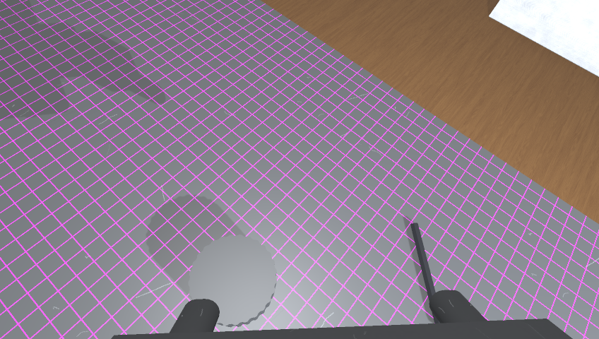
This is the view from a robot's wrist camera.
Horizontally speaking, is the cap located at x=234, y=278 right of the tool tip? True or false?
false
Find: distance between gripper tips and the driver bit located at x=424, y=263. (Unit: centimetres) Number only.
15.5
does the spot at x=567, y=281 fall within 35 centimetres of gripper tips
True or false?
true
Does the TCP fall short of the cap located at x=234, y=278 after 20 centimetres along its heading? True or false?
false
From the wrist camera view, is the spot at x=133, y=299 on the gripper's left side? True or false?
true
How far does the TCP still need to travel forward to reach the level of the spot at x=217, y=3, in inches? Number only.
11.6
